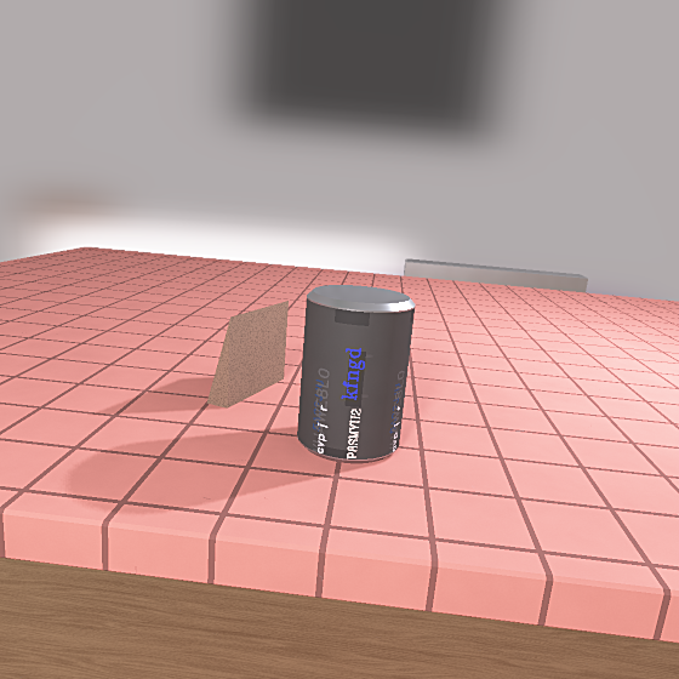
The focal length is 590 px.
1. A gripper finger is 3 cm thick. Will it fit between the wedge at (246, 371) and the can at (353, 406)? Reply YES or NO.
YES
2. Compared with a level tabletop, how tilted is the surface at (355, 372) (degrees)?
90 deg
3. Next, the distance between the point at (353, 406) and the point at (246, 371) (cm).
14 cm
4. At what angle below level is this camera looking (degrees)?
14 deg
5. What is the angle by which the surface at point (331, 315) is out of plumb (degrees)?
0 deg
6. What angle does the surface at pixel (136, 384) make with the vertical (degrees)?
90 deg
